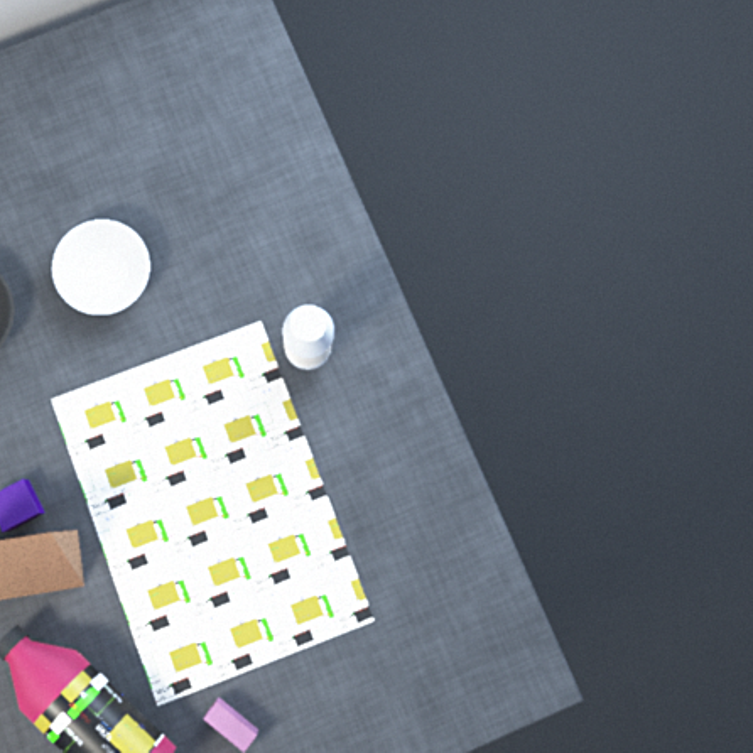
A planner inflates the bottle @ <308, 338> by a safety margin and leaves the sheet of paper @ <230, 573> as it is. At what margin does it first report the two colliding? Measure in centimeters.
1.2 centimetres
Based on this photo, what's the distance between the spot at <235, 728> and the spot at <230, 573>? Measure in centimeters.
13.5 centimetres
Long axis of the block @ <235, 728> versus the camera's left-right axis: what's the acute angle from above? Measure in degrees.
38°
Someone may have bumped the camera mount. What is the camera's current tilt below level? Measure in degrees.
82°
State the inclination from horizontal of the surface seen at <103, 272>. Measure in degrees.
0°
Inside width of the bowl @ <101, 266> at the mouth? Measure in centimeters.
8.5 centimetres
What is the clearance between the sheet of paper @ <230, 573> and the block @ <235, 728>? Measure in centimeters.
1.3 centimetres
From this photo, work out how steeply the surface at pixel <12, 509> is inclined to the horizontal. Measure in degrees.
0°
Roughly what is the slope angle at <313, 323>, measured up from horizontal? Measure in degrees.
0°
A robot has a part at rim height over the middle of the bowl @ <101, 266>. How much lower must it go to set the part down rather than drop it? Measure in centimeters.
1.9 centimetres
